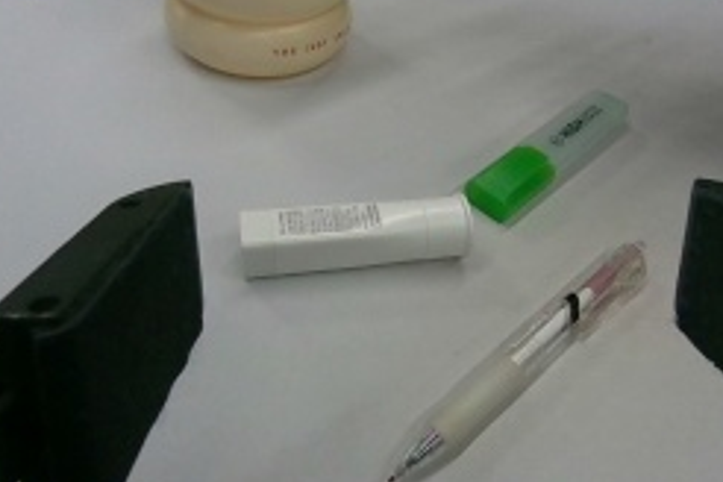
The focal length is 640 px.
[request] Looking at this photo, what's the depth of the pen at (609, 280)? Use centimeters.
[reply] Approx. 26.1 cm
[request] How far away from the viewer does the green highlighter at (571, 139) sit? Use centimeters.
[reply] Approx. 31.6 cm
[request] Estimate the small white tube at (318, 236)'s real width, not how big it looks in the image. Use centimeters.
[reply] Approx. 2.4 cm
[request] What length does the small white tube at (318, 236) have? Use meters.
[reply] Approx. 0.088 m
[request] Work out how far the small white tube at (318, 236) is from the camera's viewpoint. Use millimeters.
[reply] Approx. 236 mm
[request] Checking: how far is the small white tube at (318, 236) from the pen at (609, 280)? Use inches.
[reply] Approx. 4.8 in
